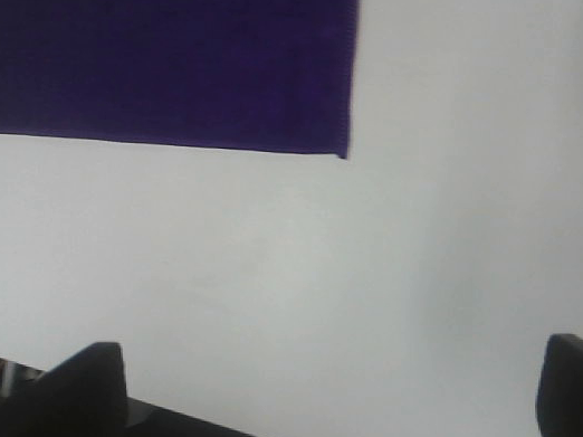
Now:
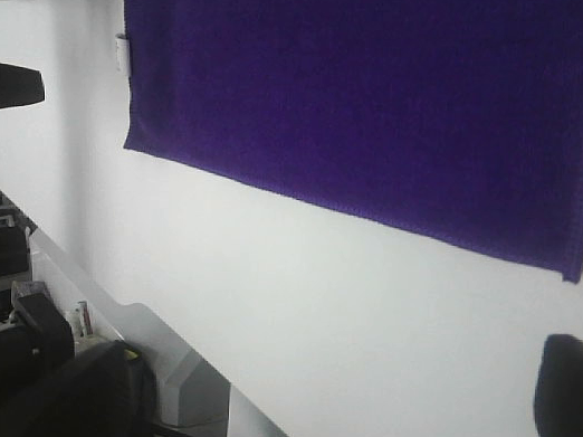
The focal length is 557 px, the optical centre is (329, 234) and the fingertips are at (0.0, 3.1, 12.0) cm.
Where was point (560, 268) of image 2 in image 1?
[336, 151]
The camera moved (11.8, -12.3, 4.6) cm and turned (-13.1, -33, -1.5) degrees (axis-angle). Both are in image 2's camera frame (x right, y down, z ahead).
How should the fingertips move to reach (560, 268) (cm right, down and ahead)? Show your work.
In image 1: (336, 151)
Lens distortion: small
Without the rotation = (336, 151) rotated by (13.1, 33, 1.5) degrees = (723, -19)
Parallax in y = -19 - 268 = -287 px
Pixels from centre = -19 - 234 = -253 px
Depth = (focal length * move down - pixels from centre * move ahead) / parallax = (557 * (-12.3) - (-253) * 4.6) / (-287) = (-6851.1 - (-1163.8)) / (-287) = -5687.3 / (-287) = 19.8 cm
Right of the camera = (x - centre x) * depth / focal length = (560 - 329) * 19.8 / 557 = 8.2 cm
Down from the camera = (y - centre y) * depth / focal length = (268 - 234) * 19.8 / 557 = 1.2 cm
Offset = (right, down, depth) - fingertips = (8.2, 1.2, 19.8) - (0.0, 3.1, 12.0) = (8.2, -1.9, 7.8) cm
Between the fingers? no
